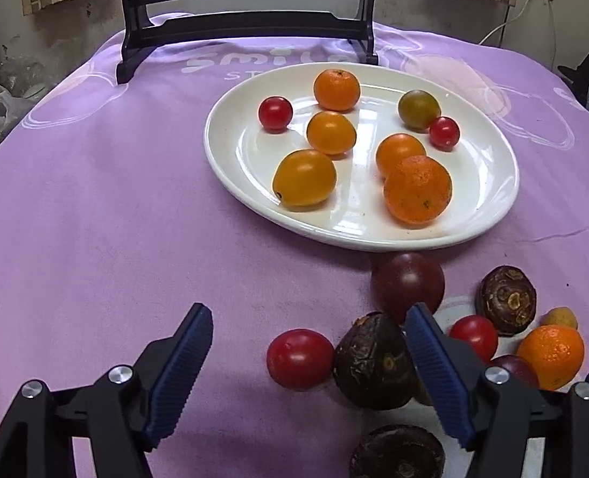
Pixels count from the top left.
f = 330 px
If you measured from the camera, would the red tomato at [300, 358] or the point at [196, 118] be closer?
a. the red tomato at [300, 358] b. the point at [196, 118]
a. the red tomato at [300, 358]
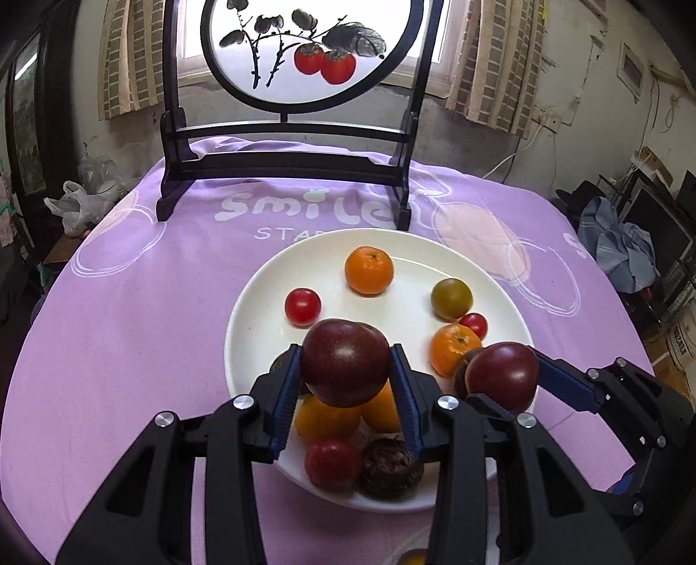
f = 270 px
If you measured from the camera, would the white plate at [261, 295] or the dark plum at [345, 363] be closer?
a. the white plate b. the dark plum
b. the dark plum
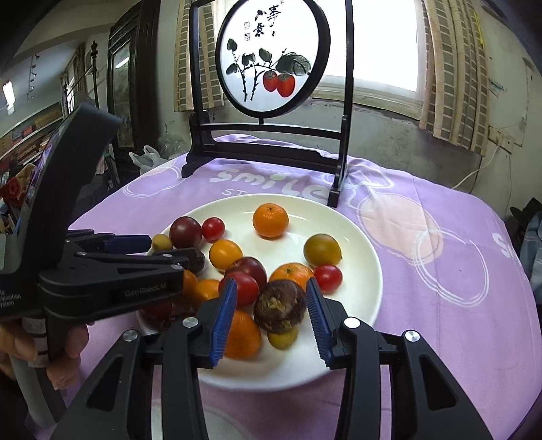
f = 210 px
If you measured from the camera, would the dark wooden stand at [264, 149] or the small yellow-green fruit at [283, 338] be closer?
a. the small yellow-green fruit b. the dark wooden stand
a. the small yellow-green fruit
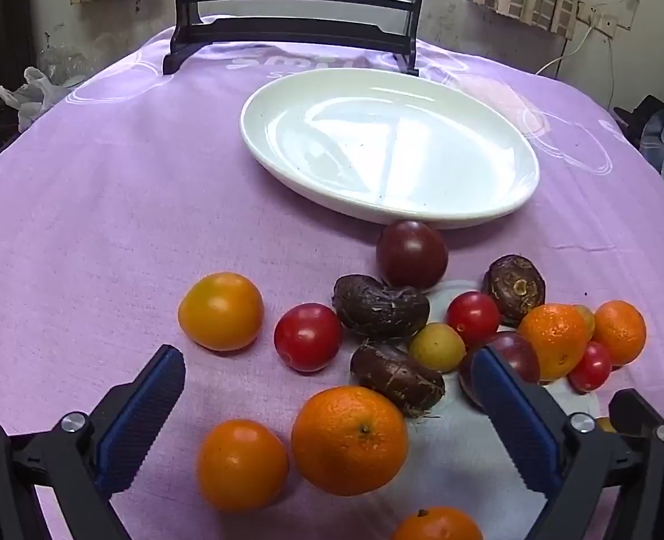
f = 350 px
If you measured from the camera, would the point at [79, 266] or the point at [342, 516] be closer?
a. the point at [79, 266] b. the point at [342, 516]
b. the point at [342, 516]
